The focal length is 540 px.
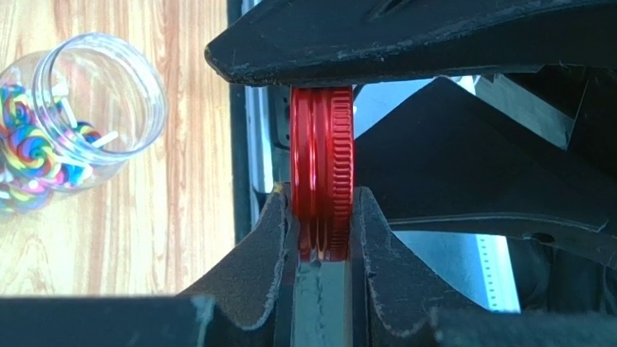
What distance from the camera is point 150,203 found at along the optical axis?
0.409 metres

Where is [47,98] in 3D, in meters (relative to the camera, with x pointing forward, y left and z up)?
(0.260, 0.125, 0.036)

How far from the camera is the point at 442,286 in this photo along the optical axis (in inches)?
3.21

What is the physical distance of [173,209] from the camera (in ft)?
1.389

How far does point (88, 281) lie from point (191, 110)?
0.547 feet

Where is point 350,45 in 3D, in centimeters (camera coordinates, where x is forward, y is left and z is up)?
(11.0, -0.9, 2.7)

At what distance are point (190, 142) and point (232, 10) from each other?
18.8 cm

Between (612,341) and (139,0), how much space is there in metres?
0.469

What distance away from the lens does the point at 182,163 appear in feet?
1.448

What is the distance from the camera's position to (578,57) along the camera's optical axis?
10.1 cm

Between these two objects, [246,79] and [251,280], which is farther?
[246,79]

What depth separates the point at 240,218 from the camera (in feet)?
1.633

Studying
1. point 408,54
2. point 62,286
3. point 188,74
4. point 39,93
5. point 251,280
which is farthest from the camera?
point 188,74

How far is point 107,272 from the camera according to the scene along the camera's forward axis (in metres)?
0.370

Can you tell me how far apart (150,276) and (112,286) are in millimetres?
30

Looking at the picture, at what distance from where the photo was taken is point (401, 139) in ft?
0.594

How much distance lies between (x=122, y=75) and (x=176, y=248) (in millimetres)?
176

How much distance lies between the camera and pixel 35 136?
27.0 centimetres

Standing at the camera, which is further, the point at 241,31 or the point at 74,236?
the point at 74,236

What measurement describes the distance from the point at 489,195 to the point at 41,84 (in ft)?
0.671

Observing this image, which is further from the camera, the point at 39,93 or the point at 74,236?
the point at 74,236

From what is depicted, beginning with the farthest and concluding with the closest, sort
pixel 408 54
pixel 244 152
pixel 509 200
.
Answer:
pixel 244 152 > pixel 509 200 > pixel 408 54

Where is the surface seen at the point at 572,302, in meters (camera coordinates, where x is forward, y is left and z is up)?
(1.034, -0.509, -0.248)
